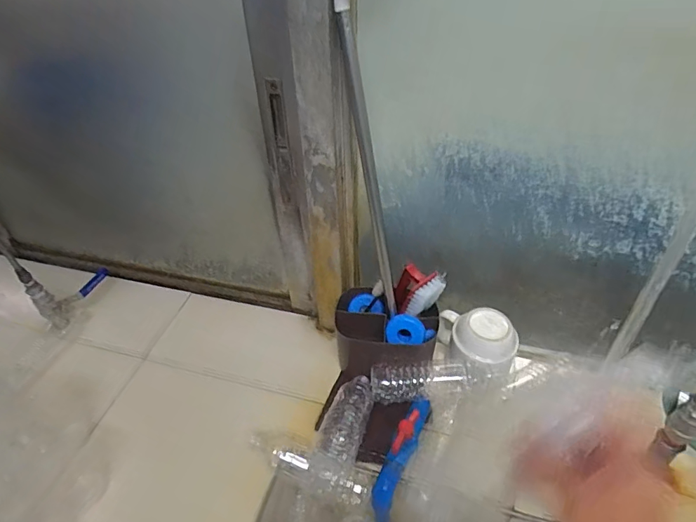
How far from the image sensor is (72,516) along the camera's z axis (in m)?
0.559

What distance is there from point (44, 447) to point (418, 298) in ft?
1.814

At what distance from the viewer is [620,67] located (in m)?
0.463

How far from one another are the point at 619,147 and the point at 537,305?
0.260 m

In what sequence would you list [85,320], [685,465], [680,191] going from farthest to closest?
[85,320], [685,465], [680,191]

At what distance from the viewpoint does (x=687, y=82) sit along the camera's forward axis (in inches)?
17.82

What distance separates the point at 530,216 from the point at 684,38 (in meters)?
0.229

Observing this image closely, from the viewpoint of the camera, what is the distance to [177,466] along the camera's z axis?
640mm

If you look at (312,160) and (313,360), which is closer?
(312,160)

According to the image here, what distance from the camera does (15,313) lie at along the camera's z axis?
91.2cm

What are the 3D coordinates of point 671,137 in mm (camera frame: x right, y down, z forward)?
(347, -133, 481)

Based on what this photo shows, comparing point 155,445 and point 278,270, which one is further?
point 278,270

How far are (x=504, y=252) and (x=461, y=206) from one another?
0.100 meters

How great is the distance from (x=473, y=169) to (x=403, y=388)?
319mm

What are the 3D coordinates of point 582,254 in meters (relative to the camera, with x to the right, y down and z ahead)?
(0.310, -0.009, 0.589)

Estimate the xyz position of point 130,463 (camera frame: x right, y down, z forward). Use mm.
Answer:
(-317, 295, 630)

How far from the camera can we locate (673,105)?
18.34 inches

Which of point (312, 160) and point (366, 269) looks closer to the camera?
point (312, 160)

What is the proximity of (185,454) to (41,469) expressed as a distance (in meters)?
0.184

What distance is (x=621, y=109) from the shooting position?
47.9 cm

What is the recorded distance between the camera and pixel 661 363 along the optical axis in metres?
0.320

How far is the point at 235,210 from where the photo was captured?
2.360ft

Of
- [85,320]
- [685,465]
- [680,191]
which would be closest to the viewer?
[680,191]
